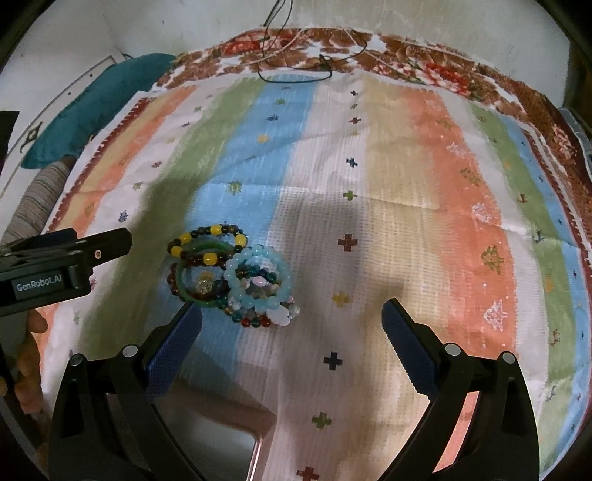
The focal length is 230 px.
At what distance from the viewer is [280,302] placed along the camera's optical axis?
200 mm

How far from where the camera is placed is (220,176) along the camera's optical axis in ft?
0.96

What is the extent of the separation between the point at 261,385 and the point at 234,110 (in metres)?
0.45

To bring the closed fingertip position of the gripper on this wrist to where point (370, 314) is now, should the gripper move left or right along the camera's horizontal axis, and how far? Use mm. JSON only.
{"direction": "right", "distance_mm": 66}

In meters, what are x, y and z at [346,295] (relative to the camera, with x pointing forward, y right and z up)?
(0.199, 0.046, -0.049)

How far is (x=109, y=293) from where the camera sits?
0.21 m

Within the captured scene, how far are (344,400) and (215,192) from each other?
27.4 centimetres

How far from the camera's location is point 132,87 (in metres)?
0.50

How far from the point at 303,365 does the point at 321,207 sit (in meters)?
0.16

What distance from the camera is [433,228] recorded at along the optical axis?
0.732ft

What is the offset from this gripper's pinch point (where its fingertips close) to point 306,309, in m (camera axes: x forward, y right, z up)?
(0.068, 0.009, -0.024)

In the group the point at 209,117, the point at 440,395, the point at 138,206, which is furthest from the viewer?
the point at 209,117

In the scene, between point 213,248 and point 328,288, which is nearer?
point 328,288

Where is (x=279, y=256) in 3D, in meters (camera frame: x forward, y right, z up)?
(0.222, -0.016, -0.014)

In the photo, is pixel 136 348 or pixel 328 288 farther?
pixel 328 288

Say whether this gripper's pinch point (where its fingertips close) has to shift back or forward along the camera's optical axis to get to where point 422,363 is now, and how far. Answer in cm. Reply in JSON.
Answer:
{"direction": "back", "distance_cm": 6.2}

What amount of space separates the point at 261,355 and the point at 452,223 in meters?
0.25

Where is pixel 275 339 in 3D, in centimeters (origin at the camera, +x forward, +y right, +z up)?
(18.8, -1.8, -8.6)

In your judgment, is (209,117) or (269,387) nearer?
(269,387)

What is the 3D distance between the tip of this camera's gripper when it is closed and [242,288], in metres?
0.08

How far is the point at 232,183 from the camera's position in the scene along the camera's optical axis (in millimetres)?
282

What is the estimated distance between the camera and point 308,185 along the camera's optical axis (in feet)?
0.87

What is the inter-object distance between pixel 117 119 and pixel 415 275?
852 mm

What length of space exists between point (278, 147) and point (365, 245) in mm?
194

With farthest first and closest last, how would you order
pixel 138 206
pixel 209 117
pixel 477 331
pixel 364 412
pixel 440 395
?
pixel 209 117 → pixel 138 206 → pixel 477 331 → pixel 364 412 → pixel 440 395

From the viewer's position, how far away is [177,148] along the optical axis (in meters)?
0.34

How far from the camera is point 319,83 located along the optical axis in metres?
0.41
